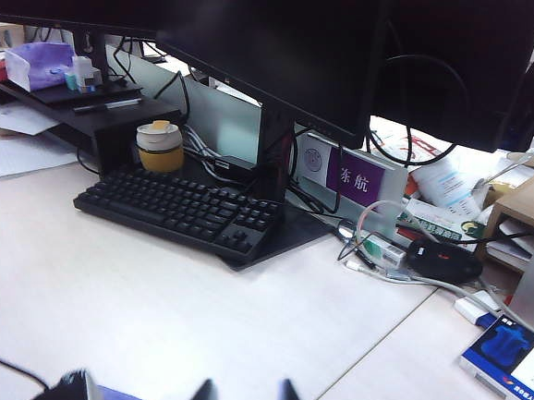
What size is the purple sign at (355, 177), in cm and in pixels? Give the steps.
Actual span: about 10.2 cm
Edges: (328, 164), (379, 190)
Span in pixels = sqrt((379 - 328)^2 + (190 - 164)^2) = 57 px
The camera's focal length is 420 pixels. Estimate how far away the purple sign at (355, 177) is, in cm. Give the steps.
Depth = focal length * actual span / span in pixels = 420 * 10.2 / 57 = 75.2 cm
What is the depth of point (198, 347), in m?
0.534
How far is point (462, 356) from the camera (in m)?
0.528
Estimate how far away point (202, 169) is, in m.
0.923
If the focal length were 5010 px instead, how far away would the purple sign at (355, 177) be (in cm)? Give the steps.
Depth = focal length * actual span / span in pixels = 5010 * 10.2 / 57 = 896.5 cm
